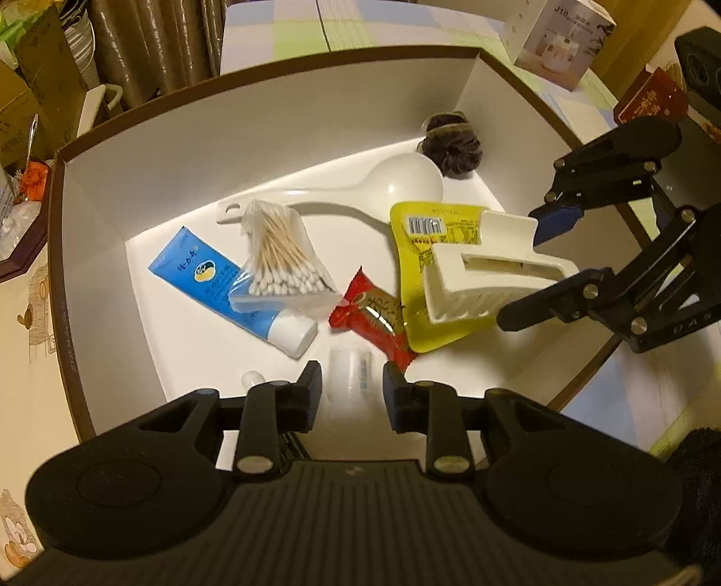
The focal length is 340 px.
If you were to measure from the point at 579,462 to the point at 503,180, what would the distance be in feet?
0.96

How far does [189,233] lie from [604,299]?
27.7 centimetres

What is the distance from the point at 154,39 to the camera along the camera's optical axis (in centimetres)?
91.9

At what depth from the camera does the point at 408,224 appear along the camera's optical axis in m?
0.24

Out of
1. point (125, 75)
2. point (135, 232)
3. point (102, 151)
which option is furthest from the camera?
point (125, 75)

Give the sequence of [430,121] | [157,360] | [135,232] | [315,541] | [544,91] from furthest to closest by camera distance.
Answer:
[544,91] → [430,121] → [135,232] → [157,360] → [315,541]

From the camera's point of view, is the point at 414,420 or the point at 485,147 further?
the point at 485,147

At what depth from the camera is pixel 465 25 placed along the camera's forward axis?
47.9 cm

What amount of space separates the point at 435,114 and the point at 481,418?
0.28 m

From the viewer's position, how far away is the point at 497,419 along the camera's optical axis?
0.08 m

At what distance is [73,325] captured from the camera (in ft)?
0.38

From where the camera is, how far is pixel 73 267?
13.1 centimetres

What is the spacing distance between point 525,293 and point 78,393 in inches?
8.17

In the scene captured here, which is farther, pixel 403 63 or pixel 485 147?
pixel 485 147

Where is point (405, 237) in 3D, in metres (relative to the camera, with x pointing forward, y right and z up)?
(0.239, 0.037, 0.036)

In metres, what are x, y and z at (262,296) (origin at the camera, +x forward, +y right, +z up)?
(0.197, -0.056, -0.006)

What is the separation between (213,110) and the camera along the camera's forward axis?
7.15 inches

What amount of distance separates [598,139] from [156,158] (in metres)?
0.28

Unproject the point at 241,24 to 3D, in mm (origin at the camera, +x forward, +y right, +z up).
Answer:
(380, -175, 407)

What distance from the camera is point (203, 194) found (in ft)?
0.81

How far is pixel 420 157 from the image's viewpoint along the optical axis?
0.879ft

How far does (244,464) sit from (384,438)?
6.81 inches

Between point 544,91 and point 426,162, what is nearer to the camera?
point 426,162
